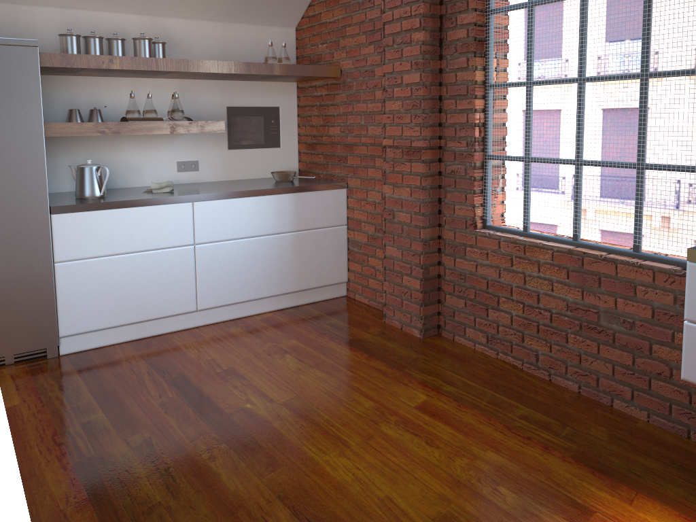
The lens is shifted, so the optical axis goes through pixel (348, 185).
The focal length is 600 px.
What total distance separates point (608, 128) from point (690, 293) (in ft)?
14.8

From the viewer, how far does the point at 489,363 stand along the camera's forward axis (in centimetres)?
325

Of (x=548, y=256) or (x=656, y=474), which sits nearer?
(x=656, y=474)

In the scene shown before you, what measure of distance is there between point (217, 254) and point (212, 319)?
1.42 feet

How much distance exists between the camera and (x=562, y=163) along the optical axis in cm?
294

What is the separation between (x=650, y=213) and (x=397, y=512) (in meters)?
4.96

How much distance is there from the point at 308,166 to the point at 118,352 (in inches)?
81.3

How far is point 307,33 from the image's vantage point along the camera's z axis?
15.5 feet

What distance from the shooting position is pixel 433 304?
366 centimetres

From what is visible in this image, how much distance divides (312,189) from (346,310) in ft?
2.88

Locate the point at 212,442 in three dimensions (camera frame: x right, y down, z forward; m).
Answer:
(-0.56, 1.06, 2.48)

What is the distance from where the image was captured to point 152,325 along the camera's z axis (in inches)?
146

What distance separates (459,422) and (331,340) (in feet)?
3.79

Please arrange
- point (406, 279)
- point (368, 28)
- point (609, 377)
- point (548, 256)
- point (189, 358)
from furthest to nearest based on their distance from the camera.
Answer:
point (368, 28), point (406, 279), point (189, 358), point (548, 256), point (609, 377)

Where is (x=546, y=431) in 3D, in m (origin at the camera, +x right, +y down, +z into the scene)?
(0.84, 1.04, 2.54)

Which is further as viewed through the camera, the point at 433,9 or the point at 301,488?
the point at 433,9

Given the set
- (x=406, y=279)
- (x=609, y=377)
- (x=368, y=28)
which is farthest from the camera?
(x=368, y=28)

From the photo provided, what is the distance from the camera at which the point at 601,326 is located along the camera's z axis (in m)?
2.78

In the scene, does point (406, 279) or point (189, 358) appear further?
point (406, 279)

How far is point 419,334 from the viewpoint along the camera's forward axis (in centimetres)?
365

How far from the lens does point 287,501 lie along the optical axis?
6.86 feet

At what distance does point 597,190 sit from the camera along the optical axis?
6357 mm

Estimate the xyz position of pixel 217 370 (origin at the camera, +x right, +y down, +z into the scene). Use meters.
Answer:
(-0.69, 0.99, 3.19)
